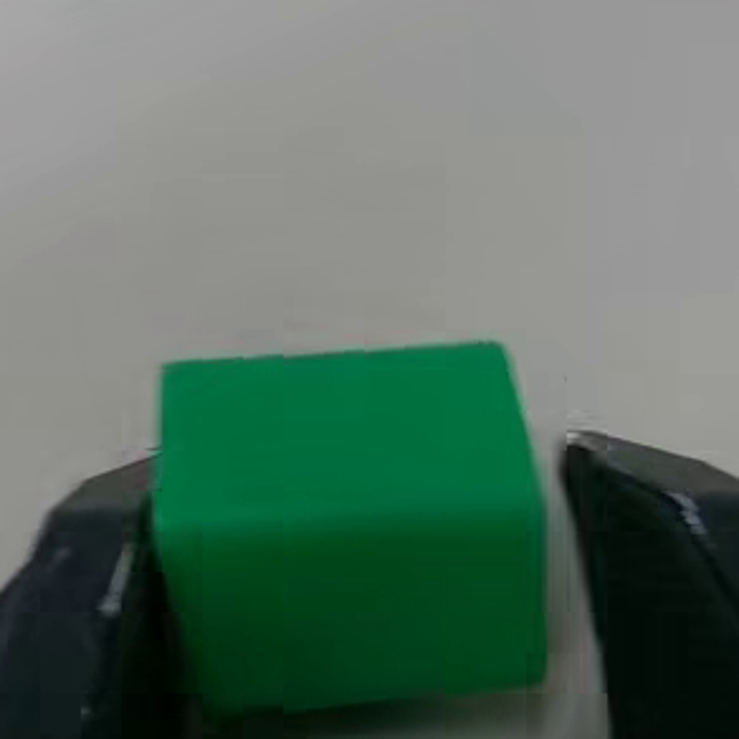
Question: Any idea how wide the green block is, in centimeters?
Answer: The green block: about 3.0 centimeters.

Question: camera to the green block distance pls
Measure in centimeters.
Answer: 7.4 centimeters or so.

